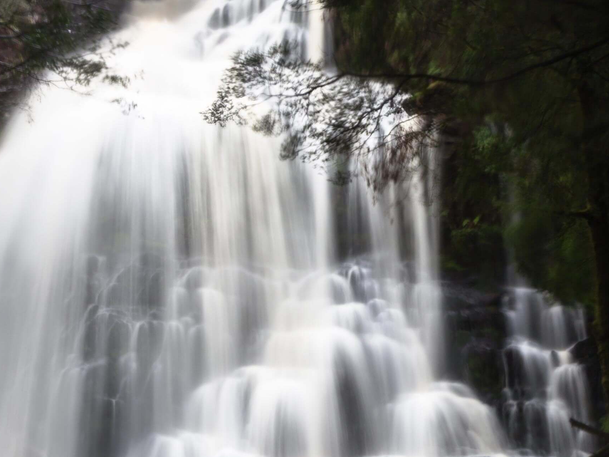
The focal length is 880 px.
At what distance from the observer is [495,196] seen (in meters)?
13.3

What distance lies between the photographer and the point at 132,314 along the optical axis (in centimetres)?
2108

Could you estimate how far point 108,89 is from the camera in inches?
1117

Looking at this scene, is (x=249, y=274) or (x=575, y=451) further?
(x=249, y=274)

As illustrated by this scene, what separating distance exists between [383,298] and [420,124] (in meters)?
12.5

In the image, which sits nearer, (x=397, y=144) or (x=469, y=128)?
(x=397, y=144)

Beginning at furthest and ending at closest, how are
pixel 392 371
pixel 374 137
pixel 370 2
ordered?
pixel 392 371 > pixel 374 137 > pixel 370 2

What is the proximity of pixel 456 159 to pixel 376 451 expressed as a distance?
6.49m

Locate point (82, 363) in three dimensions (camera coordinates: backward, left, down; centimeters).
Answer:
(-2004, 524, 317)

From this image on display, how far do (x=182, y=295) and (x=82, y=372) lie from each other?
324cm

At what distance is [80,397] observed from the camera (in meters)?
19.4

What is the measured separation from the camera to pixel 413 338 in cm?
2151

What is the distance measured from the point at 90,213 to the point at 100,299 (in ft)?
10.3

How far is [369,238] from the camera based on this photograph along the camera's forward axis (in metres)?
24.3

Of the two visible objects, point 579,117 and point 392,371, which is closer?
point 579,117

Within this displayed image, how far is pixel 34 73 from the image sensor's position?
30.7 feet

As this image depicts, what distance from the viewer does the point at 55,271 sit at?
869 inches

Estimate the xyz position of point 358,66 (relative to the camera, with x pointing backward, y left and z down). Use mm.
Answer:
(-8340, -477, -1472)

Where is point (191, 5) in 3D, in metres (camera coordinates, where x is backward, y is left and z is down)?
(-36.37, 4.68, -8.96)

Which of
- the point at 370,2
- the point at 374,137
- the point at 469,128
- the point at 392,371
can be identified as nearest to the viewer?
the point at 370,2

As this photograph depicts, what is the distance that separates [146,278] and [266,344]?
140 inches

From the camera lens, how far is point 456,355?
830 inches

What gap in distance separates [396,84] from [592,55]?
1.69 meters
